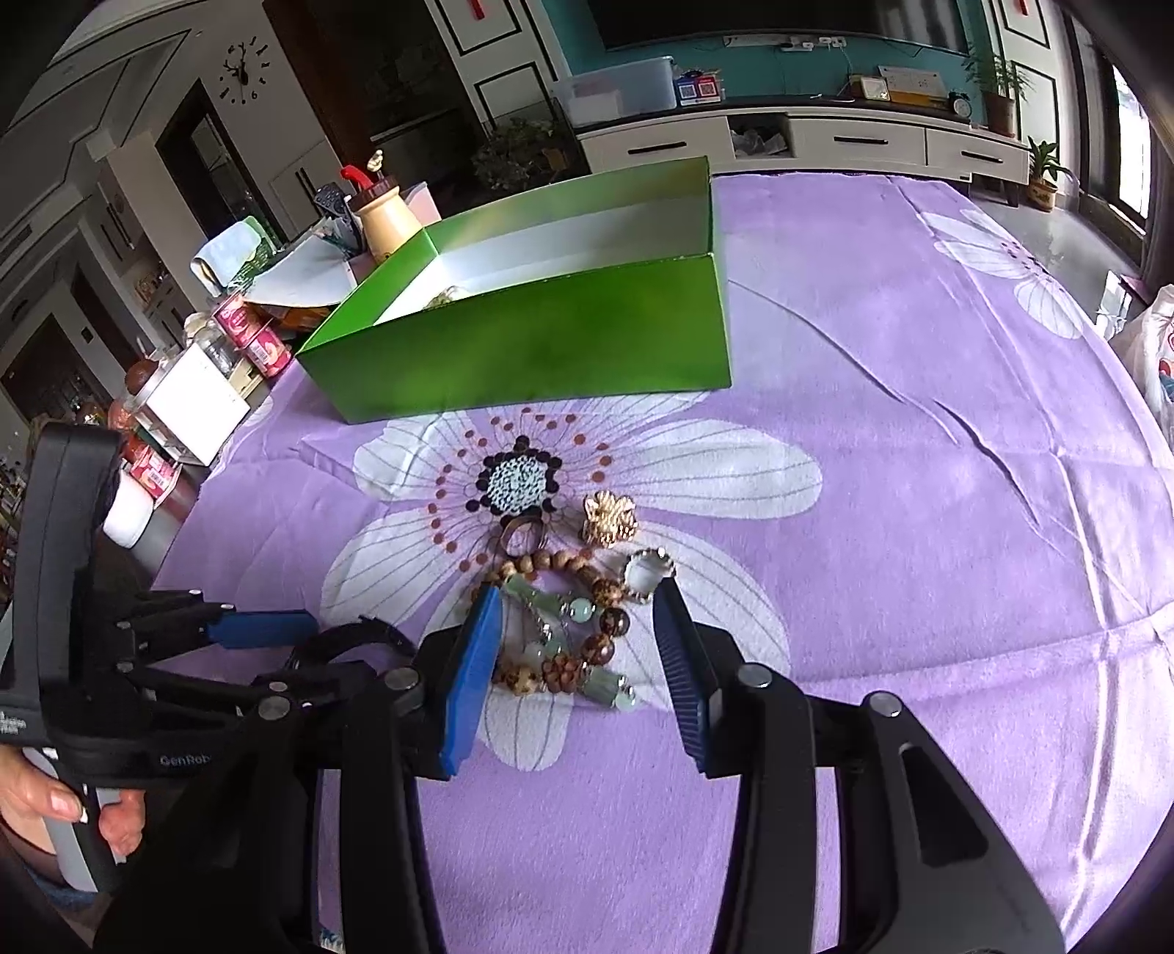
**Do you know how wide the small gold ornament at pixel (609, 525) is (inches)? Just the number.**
0.8

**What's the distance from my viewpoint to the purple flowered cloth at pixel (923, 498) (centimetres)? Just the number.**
14.4

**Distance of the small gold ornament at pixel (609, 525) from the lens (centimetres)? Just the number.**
17.8

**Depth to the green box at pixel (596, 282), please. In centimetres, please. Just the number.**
18.2

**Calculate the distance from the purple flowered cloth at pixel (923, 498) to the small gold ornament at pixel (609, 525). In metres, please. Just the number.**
0.132

